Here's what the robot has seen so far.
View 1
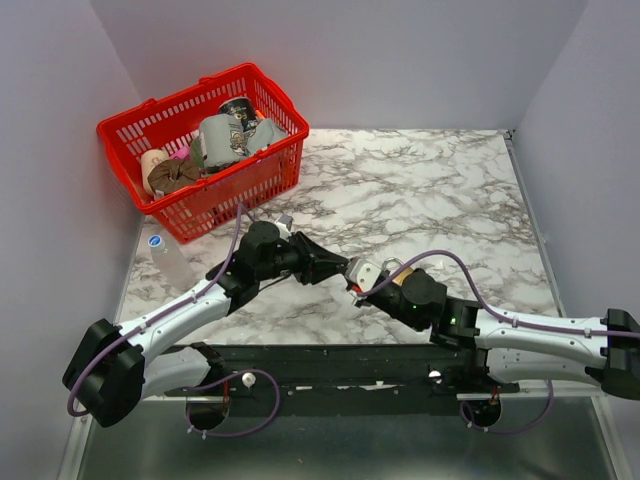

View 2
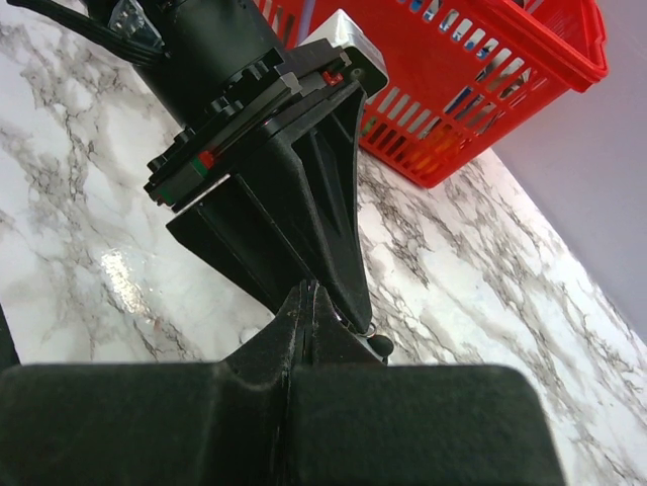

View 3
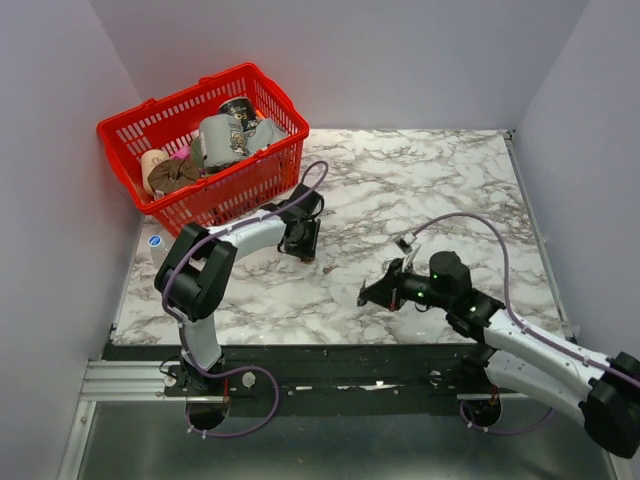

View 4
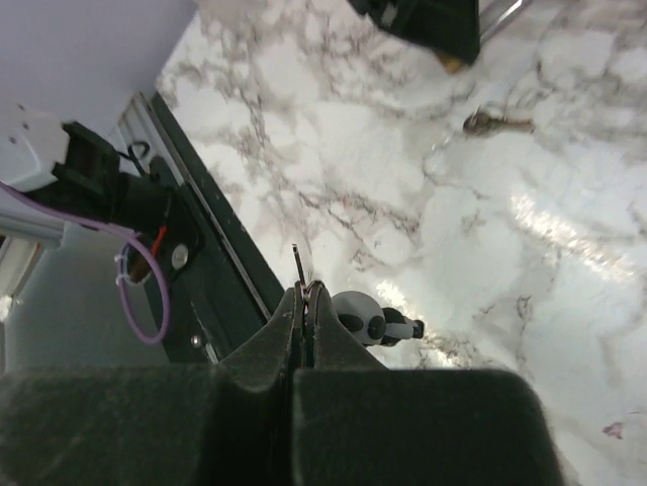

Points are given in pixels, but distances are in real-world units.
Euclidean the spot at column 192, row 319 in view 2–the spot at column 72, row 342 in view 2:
8.8 cm
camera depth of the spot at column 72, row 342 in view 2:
29.2 cm
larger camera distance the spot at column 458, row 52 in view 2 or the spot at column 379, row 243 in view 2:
The spot at column 379, row 243 in view 2
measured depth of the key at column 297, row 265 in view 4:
31.3 cm
